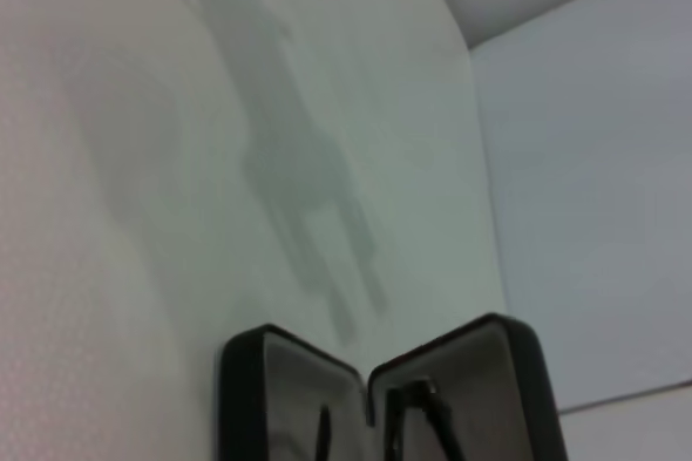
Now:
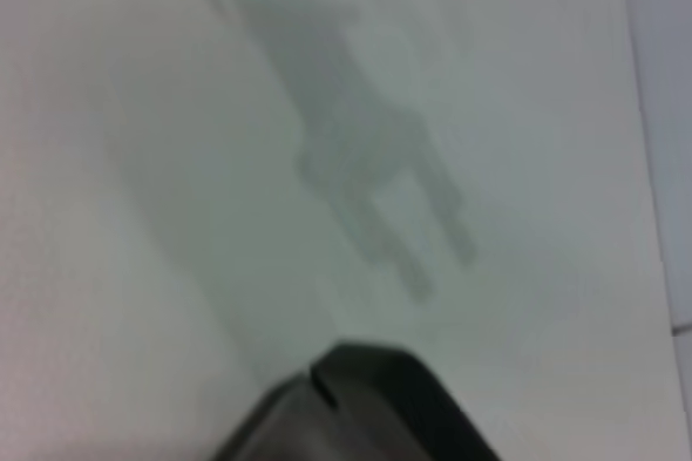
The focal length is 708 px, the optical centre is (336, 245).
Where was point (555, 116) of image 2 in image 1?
[439, 196]
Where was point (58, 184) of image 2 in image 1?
[12, 128]
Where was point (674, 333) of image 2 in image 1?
hidden
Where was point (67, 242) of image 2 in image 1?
[19, 203]
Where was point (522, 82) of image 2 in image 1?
[415, 158]
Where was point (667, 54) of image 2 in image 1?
[518, 162]
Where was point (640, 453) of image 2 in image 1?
out of view
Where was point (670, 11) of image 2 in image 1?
[520, 126]
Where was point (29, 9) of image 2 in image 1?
out of view
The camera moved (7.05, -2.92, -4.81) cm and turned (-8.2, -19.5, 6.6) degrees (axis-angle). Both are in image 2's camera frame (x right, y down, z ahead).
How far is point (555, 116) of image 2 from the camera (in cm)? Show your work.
Match in image 1: (439, 196)
Lens distortion: small
Corrected for the turn = (439, 196) rotated by (8.2, 19.5, -6.6) degrees = (701, 51)
Disparity in x = 701 − 555 = 146 px
Pixels from centre = 701 − 336 = 365 px
Depth = (focal length × move right − pixels from centre × move ahead) / disparity = (708 × 7.05 − 365 × (-4.81)) / 146 = (4991.4 − (-1755.65)) / 146 = 6747.05 / 146 = 46.2 cm
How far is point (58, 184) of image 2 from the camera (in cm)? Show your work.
Match in image 1: (12, 128)
Lens distortion: small
Corrected for the turn = (12, 128) rotated by (8.2, 19.5, -6.6) degrees = (252, 59)
Disparity in x = 252 − 58 = 194 px
Pixels from centre = 252 − 336 = -84 px
Depth = (focal length × move right − pixels from centre × move ahead) / disparity = (708 × 7.05 − (-84) × (-4.81)) / 194 = (4991.4 − 404.04) / 194 = 4587.36 / 194 = 23.6 cm
